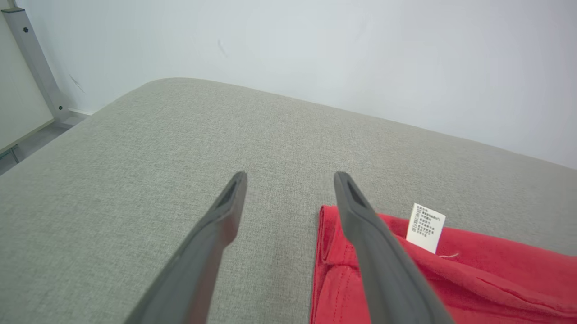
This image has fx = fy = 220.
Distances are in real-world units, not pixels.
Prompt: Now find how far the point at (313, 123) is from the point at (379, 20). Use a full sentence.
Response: The point at (313, 123) lies at a distance from the point at (379, 20) of about 31.9 cm.

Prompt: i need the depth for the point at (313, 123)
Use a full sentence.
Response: The picture puts the point at (313, 123) at a depth of 33.1 cm.

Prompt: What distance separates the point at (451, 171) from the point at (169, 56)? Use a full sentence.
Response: The vector from the point at (451, 171) to the point at (169, 56) has a length of 64.7 cm.

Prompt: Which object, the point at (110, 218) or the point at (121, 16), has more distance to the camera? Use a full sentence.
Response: Of the point at (110, 218) and the point at (121, 16), the one with the larger depth is the point at (121, 16).

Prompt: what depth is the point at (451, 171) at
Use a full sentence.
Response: The estimated depth of the point at (451, 171) from the camera is 29.3 cm.

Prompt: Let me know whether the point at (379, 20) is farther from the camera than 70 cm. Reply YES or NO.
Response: NO

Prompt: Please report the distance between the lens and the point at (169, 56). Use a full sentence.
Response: Seen from the camera, the point at (169, 56) lies at a depth of 56.1 cm.

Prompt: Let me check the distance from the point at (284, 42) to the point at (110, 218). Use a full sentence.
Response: The real-world distance between the point at (284, 42) and the point at (110, 218) is approximately 48.0 cm.

